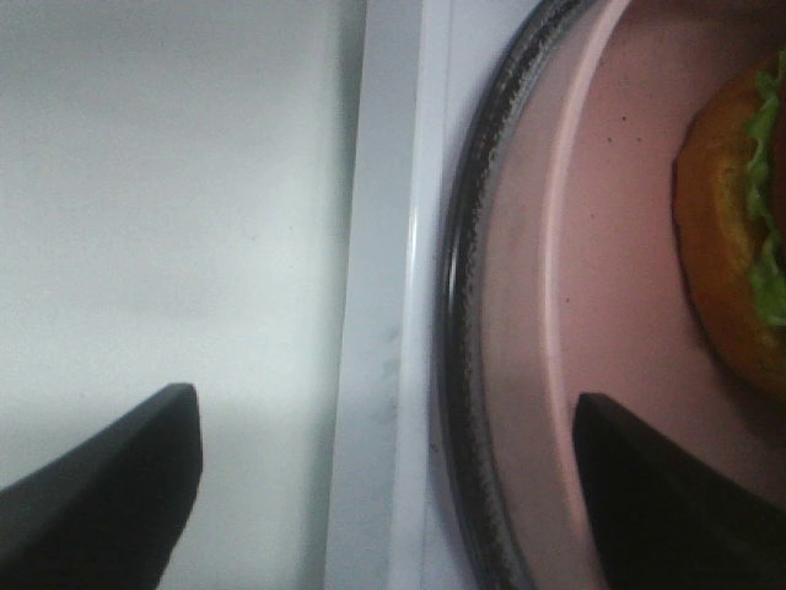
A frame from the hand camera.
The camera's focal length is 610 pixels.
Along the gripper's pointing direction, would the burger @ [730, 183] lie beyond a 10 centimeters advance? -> No
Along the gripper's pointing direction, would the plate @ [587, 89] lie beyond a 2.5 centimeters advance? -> No
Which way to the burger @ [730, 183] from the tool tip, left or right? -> Right
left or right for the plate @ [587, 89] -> Right
